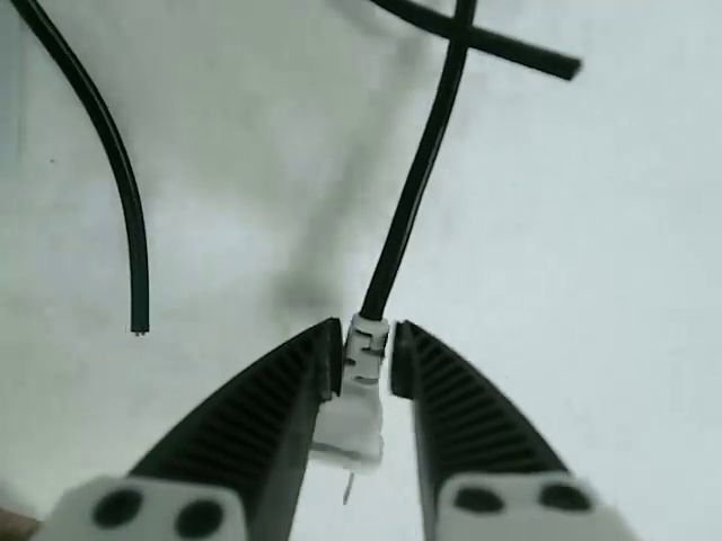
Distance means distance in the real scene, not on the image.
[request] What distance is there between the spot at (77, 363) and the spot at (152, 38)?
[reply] approx. 10.6 cm
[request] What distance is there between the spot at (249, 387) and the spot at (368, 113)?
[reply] approx. 7.3 cm
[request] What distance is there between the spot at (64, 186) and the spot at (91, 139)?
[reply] approx. 1.6 cm
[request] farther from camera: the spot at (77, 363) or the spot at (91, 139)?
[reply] the spot at (77, 363)
